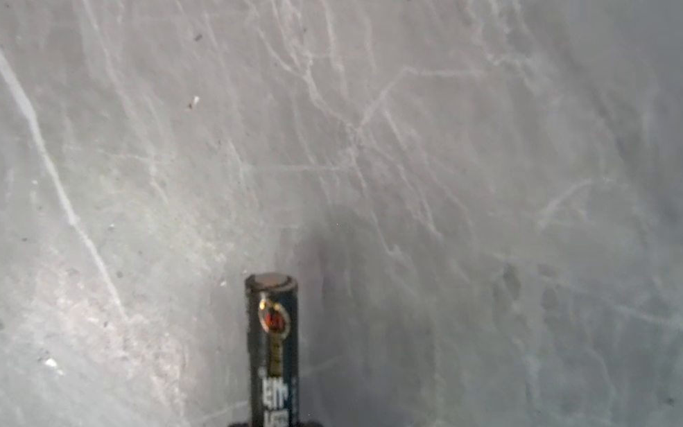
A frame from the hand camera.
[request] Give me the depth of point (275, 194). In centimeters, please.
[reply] 10.9 cm
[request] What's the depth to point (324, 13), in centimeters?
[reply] 10.4 cm
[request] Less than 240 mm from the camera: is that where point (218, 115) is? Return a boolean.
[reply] True
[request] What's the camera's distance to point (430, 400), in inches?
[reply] 4.7 in
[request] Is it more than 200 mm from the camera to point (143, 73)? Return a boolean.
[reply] False
